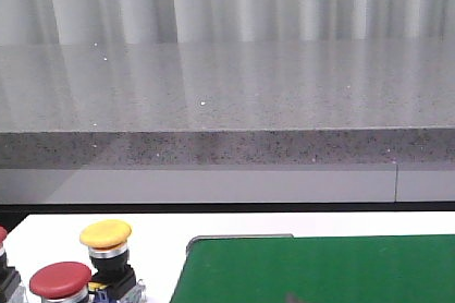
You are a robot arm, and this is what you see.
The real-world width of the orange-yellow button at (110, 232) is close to 4cm.
